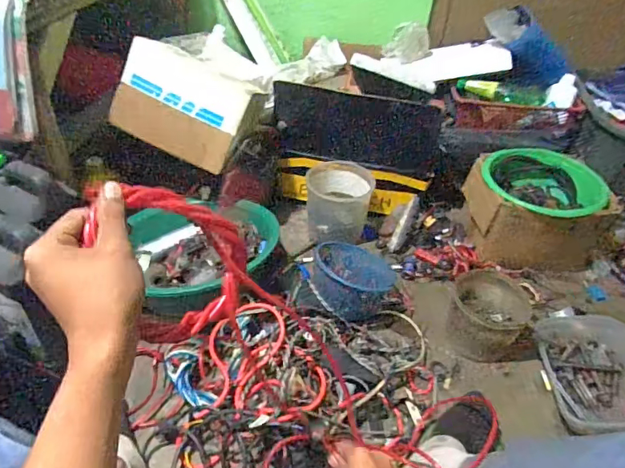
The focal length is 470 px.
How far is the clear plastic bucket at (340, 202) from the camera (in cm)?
122.7
